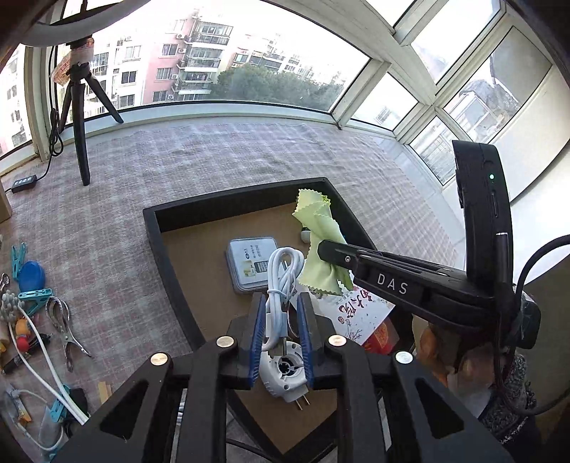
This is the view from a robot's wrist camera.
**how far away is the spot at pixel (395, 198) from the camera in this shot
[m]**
0.614

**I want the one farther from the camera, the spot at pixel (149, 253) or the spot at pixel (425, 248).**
spot at pixel (425, 248)

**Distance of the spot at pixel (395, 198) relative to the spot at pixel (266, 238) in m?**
0.518

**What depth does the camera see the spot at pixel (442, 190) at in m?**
1.050

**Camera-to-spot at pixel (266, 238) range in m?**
0.287

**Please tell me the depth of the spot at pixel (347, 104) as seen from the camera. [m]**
0.641

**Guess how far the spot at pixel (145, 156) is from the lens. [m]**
0.300

